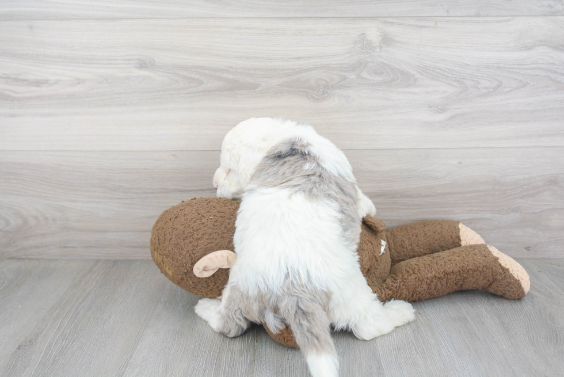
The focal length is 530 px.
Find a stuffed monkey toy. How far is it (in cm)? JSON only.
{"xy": [378, 250], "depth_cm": 70.2}
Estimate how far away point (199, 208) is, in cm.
69.7
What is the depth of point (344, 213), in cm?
63.0
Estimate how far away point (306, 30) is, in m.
0.771
